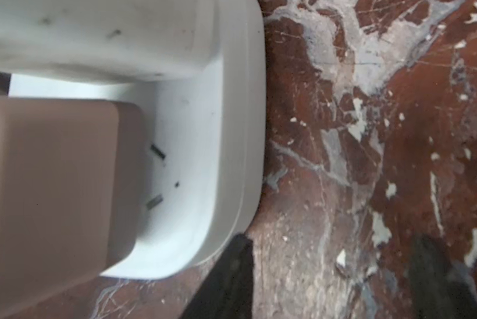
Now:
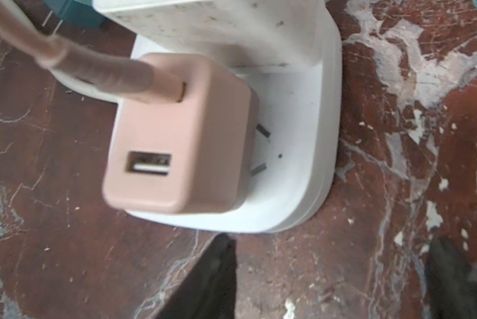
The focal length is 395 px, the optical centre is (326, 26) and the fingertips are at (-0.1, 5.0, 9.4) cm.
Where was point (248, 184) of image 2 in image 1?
[142, 222]
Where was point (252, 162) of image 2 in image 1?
[147, 193]
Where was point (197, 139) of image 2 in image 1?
out of view
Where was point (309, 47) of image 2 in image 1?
[187, 48]
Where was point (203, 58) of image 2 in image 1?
out of view
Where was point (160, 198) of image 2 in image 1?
out of view
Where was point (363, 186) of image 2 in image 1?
[299, 197]
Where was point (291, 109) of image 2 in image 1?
[186, 124]
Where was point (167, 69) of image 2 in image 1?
out of view
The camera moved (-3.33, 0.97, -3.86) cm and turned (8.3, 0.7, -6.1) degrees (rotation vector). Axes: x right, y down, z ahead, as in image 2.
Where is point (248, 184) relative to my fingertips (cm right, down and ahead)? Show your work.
Match in image 1: (142, 222)
Lens distortion: small
Without the rotation = (142, 222) rotated by (-8.3, -0.7, 6.1) degrees = (95, 277)
Shift in x = 95 − 248 = -153 px
Pixels from centre = 95 − 326 = -231 px
Depth = (focal length × move right − pixels from centre × move ahead) / shift = (395 × (-3.33) − (-231) × (-3.86)) / (-153) = (-1315.35 − 891.66) / (-153) = -2207.01 / (-153) = 14.4 cm
Right of the camera ≈ -2.8 cm
Down from the camera ≈ 5.4 cm
From the fingertips = (right, down, depth) − fingertips = (-2.8, 5.4, 14.4) − (-0.1, 5.0, 9.4) = (-2.7, 0.4, 5.0) cm
Between the fingers? no
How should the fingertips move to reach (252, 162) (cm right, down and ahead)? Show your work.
Match in image 1: (147, 193)
Lens distortion: small
Without the rotation = (147, 193) rotated by (-8.3, -0.7, 6.1) degrees = (106, 244)
Shift in x = 106 − 252 = -146 px
Pixels from centre = 106 − 326 = -220 px
Depth = (focal length × move right − pixels from centre × move ahead) / shift = (395 × (-3.33) − (-220) × (-3.86)) / (-146) = (-1315.35 − 849.2) / (-146) = -2164.55 / (-146) = 14.8 cm
Right of the camera ≈ -2.8 cm
Down from the camera ≈ 4.8 cm
From the fingertips = (right, down, depth) − fingertips = (-2.8, 4.8, 14.8) − (-0.1, 5.0, 9.4) = (-2.7, -0.2, 5.4) cm
Between the fingers? no
